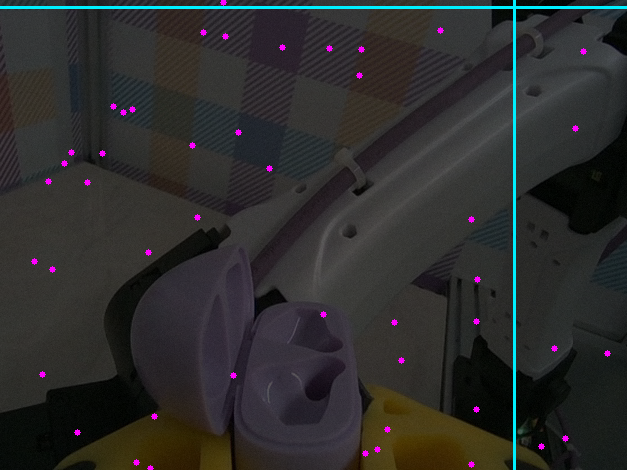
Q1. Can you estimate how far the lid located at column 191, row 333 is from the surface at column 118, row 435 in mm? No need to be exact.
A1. 21

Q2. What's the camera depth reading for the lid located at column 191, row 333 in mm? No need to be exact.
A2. 62

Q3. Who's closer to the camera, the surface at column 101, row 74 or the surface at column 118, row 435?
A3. surface at column 118, row 435

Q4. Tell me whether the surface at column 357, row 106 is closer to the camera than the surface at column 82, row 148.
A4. Yes.

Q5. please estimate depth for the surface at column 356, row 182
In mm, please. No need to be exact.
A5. 171

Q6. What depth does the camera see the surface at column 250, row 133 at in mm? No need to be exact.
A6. 790

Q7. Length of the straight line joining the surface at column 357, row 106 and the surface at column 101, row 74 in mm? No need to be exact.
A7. 478

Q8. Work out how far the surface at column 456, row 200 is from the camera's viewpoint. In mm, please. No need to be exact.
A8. 178

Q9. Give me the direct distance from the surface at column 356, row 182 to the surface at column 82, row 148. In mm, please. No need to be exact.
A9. 858

